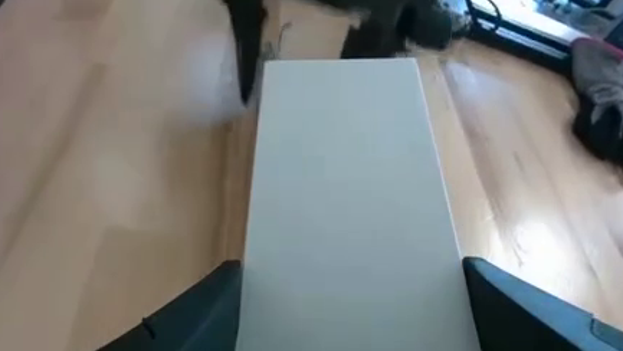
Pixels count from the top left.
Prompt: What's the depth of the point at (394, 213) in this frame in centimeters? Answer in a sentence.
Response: Looking through the camera, the point at (394, 213) is about 11.0 centimetres away.

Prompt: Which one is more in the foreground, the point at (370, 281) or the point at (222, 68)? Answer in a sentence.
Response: Of the point at (222, 68) and the point at (370, 281), the one nearer the lens is the point at (370, 281).

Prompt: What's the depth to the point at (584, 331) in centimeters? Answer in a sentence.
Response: The camera depth at the point at (584, 331) is 6.7 centimetres.

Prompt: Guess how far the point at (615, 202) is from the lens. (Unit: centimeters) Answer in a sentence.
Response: From the viewpoint of this photo, the point at (615, 202) is 46.8 centimetres away.

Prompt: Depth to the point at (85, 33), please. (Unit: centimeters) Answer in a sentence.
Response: From the lens, the point at (85, 33) is about 34.8 centimetres away.

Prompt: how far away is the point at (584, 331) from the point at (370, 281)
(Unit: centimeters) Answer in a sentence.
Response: The point at (370, 281) and the point at (584, 331) sit about 4.3 centimetres from each other.

